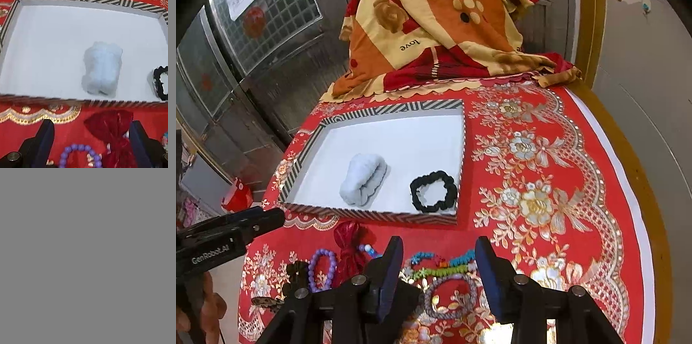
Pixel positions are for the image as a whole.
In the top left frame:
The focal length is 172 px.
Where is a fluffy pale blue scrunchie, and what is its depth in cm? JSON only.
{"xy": [102, 71], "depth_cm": 24.0}
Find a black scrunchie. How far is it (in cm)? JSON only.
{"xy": [166, 82], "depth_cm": 29.3}
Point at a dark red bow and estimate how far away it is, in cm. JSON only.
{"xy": [115, 146], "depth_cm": 21.5}
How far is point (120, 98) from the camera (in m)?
0.268
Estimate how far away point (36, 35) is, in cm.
30.2
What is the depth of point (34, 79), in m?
0.263
